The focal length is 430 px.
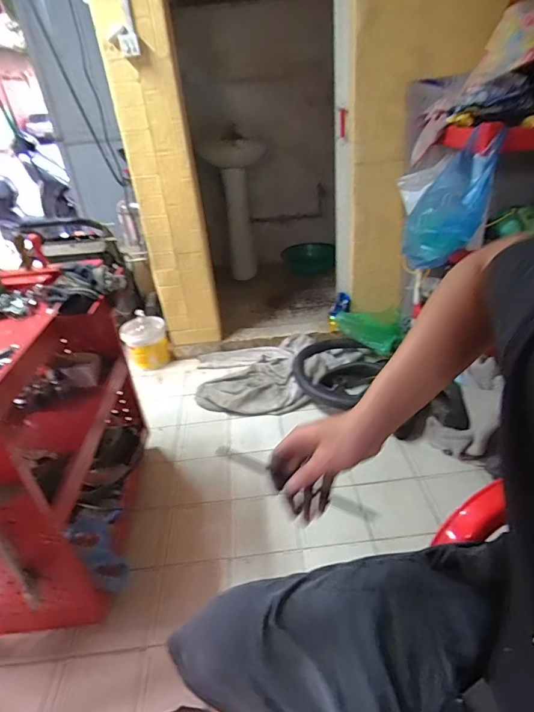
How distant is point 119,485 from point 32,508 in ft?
1.698

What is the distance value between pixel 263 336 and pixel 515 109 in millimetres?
1228

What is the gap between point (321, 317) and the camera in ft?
6.943

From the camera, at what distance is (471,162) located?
1301 mm

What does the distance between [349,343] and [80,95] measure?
163.0 cm

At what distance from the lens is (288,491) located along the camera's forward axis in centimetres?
49.3

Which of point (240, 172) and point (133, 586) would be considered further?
point (240, 172)

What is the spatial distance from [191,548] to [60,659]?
375mm

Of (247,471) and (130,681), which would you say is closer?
(130,681)

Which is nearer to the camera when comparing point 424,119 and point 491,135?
point 491,135

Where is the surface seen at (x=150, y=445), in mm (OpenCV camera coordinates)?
(-412, 318, 1513)

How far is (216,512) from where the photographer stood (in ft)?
4.171

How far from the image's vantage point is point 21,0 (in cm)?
184.8

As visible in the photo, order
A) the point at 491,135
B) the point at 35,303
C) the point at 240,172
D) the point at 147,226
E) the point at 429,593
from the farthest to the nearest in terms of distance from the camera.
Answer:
the point at 240,172 → the point at 147,226 → the point at 491,135 → the point at 35,303 → the point at 429,593

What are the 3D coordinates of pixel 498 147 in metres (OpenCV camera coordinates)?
(0.664, -0.600, 1.227)

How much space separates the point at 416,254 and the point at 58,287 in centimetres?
106.0

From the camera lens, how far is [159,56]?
4.692ft

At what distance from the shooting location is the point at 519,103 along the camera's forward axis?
4.160 ft

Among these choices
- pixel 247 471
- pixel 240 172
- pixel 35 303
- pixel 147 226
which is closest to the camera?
pixel 35 303

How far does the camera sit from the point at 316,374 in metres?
1.707

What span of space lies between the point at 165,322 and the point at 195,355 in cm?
20.7

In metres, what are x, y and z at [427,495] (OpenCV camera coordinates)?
(0.482, 0.419, 1.281)

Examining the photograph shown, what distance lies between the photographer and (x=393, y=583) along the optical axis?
499mm
